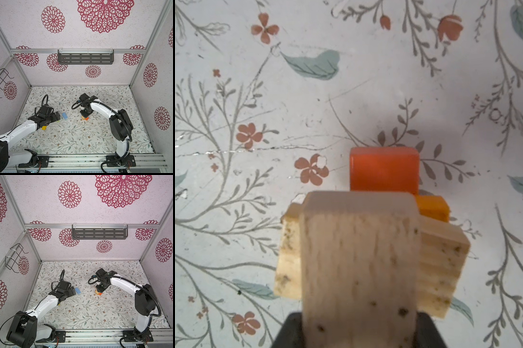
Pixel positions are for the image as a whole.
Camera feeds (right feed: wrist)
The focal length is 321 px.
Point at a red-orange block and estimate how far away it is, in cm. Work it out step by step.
Location: (383, 177)
Endpoints: (349, 169), (419, 171)
Apparent span = sqrt((419 - 349)^2 + (171 - 169)^2) = 70 px
True span: about 2.9 cm
Distance = focal length * true span / apparent span = 321 * 2.9 / 70 = 13.3 cm
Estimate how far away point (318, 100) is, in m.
0.160
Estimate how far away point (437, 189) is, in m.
0.168
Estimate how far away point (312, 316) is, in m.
0.079
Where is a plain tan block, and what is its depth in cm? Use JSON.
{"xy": [358, 267], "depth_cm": 7.7}
